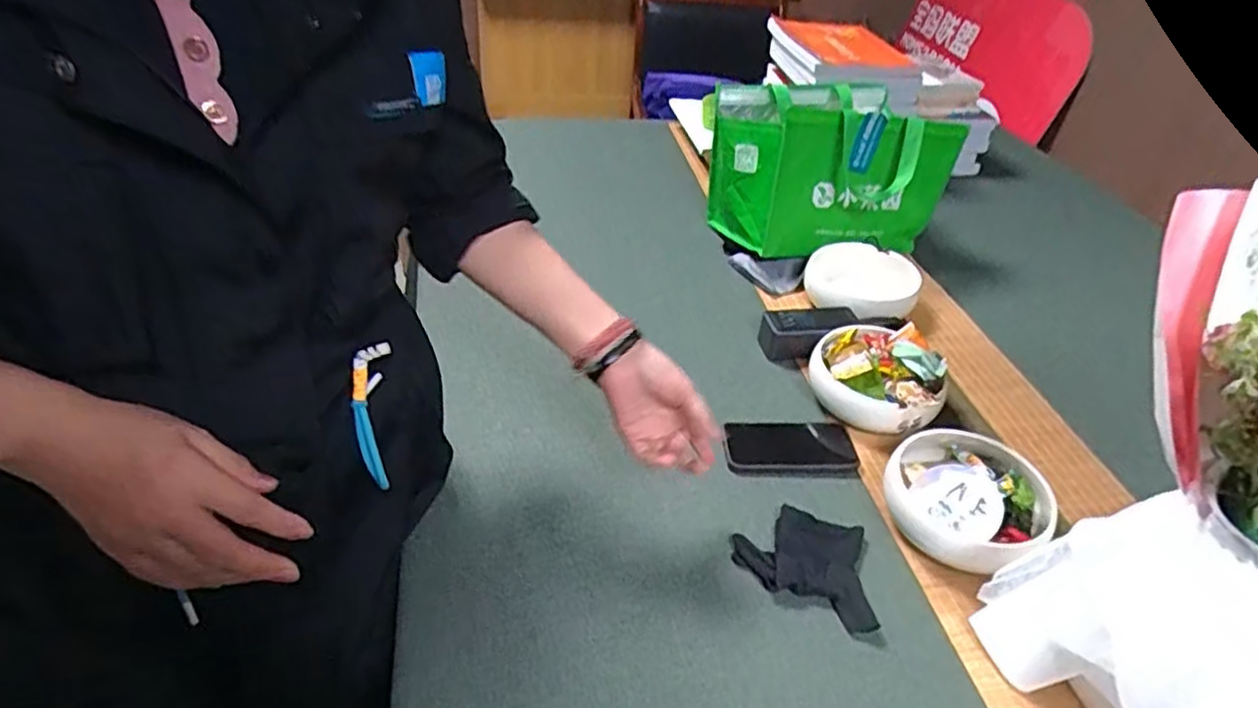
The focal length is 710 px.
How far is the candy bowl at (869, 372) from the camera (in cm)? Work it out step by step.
Endpoints: (806, 375), (948, 375)
Real span ≈ 17.5 cm
Apparent span = 948 - 806 = 142 px
Distance from the camera = focal length * real span / apparent span = 710 * 17.5 / 142 = 87.5 cm
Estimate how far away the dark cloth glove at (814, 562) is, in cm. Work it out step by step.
Endpoints: (731, 546), (880, 625)
Real span ≈ 16.6 cm
Apparent span = sqrt((880 - 731)^2 + (625 - 546)^2) = 169 px
Distance from the camera = focal length * real span / apparent span = 710 * 16.6 / 169 = 69.7 cm
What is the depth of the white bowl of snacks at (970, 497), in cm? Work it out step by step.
Endpoints: (885, 501), (1056, 501)
Real span ≈ 17.9 cm
Apparent span = 1056 - 885 = 171 px
Distance from the camera = focal length * real span / apparent span = 710 * 17.9 / 171 = 74.3 cm
